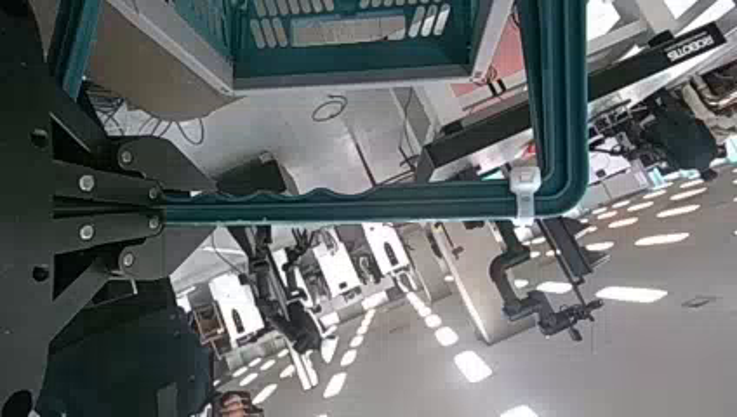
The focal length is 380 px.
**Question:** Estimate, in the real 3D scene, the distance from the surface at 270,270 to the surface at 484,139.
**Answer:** ~168 centimeters.

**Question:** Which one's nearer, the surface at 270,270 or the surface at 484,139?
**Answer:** The surface at 484,139.

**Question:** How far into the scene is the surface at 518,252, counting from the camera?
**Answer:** ~171 centimeters.

